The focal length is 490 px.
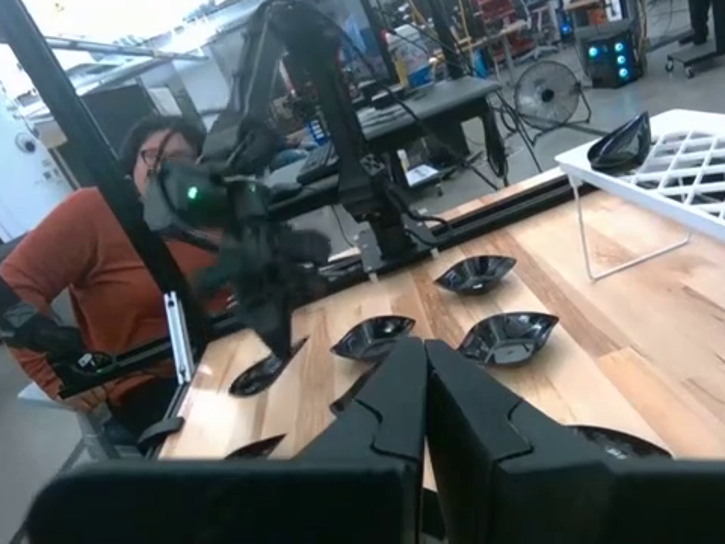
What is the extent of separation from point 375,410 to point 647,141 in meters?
0.47

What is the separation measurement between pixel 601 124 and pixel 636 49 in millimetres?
842

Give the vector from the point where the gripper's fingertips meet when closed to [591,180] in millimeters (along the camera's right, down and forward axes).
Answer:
(198, -103, 336)

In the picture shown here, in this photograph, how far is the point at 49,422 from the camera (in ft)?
8.84

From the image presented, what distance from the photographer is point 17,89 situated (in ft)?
11.40

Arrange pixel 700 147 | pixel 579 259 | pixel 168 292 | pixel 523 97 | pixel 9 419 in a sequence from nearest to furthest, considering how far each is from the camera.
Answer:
pixel 700 147 < pixel 579 259 < pixel 168 292 < pixel 9 419 < pixel 523 97

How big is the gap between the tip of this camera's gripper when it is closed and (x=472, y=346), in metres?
0.42

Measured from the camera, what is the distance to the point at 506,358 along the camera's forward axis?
18.85 inches

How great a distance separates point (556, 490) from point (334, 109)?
2.303ft

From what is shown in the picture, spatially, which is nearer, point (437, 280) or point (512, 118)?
point (437, 280)

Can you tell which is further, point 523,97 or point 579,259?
point 523,97

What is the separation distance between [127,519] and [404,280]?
728 mm

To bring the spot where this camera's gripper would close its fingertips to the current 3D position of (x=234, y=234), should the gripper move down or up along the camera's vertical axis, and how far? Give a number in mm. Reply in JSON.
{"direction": "up", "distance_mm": 58}

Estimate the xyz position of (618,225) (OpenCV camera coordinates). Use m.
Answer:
(0.344, -0.062, 0.644)

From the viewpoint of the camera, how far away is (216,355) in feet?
2.59

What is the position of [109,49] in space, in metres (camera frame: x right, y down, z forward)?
(-2.169, -1.912, 4.238)

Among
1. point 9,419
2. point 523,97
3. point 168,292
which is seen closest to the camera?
point 168,292

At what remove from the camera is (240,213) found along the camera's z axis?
524 millimetres

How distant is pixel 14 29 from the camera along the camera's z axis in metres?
0.59

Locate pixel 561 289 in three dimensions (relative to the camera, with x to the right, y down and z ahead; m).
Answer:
(0.234, 0.020, 0.568)

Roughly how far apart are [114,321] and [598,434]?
0.89m

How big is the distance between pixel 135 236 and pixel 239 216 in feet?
0.99

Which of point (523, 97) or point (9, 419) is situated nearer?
point (9, 419)

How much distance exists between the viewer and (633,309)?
0.49 m

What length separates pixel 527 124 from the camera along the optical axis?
11.490 feet

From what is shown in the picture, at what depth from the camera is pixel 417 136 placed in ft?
4.18

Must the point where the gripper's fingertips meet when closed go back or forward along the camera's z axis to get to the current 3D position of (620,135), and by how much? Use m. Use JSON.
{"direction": "forward", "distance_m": 0.333}
